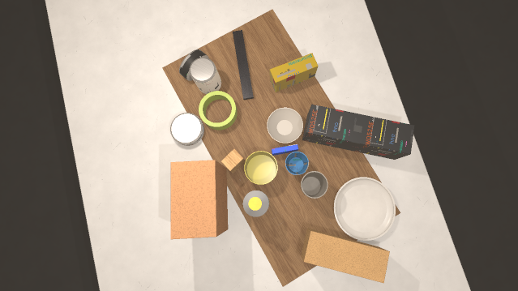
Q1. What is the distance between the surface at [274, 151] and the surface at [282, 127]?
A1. 3.2 inches

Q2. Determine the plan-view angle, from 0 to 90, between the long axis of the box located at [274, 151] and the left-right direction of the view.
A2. 10 deg

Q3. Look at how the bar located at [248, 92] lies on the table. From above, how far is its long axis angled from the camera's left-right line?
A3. 81 deg

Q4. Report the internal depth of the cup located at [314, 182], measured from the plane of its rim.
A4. 3.2 inches

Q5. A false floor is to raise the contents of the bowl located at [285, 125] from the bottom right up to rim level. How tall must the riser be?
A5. 1.4 inches

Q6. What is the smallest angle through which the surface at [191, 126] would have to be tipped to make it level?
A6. 0 deg

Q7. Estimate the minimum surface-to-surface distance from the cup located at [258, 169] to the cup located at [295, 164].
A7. 0.8 inches

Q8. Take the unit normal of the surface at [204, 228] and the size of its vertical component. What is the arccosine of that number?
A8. 0 deg

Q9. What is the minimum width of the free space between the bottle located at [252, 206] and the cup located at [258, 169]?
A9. 0.6 inches

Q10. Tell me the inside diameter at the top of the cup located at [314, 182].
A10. 2.4 inches

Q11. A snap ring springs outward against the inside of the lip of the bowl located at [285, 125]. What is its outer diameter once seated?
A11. 3.6 inches

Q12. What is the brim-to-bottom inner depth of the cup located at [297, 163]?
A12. 1.7 inches

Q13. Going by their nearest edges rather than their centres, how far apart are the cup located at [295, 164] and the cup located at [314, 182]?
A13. 0.3 inches

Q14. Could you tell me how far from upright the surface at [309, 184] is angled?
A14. 90 deg

